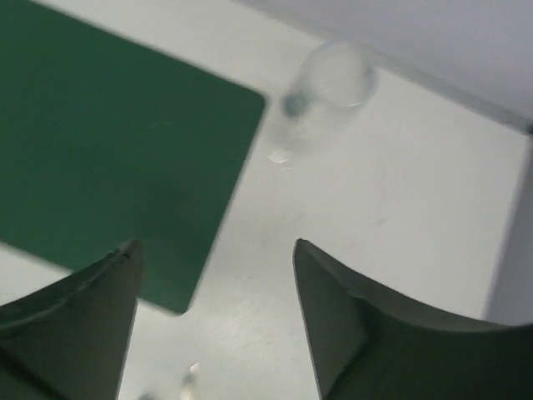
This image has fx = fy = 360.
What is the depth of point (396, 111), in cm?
47.7
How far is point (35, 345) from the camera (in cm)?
6.3
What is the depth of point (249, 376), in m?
0.41
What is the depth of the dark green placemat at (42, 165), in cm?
45.0
